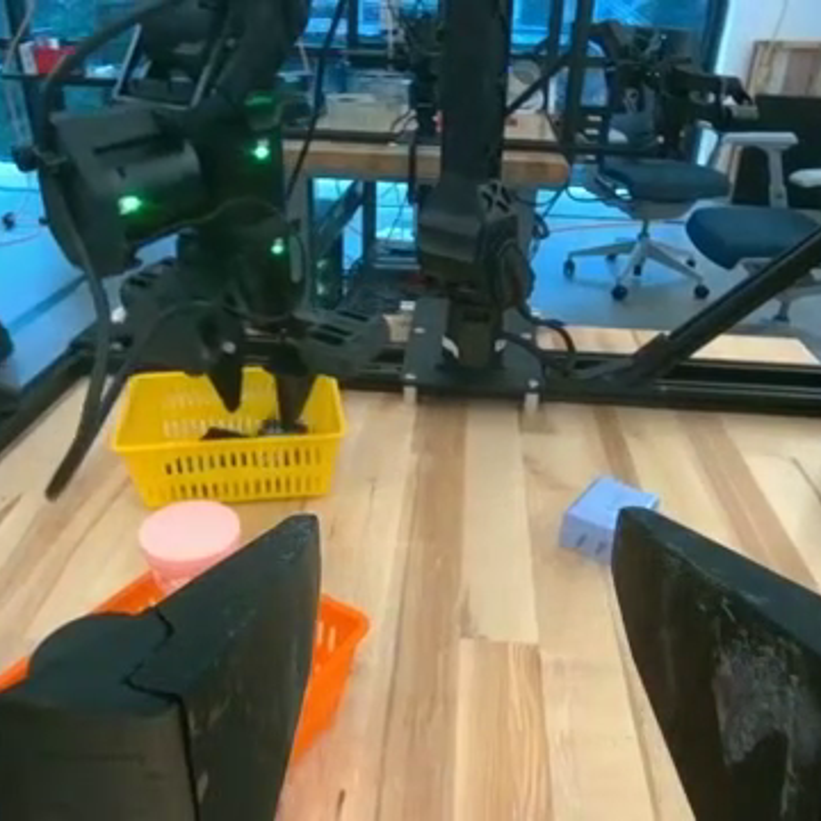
In this wrist-cam shot, is the orange basket seen at (340, 619) on the left or the right side of the fingers?
left
Quick one: is the blue block leftward of the tool tip? (Y/N)
N
Work out how far the orange basket seen at (340, 619) is from the camera's viewpoint. Answer in meters.
about 0.348 metres
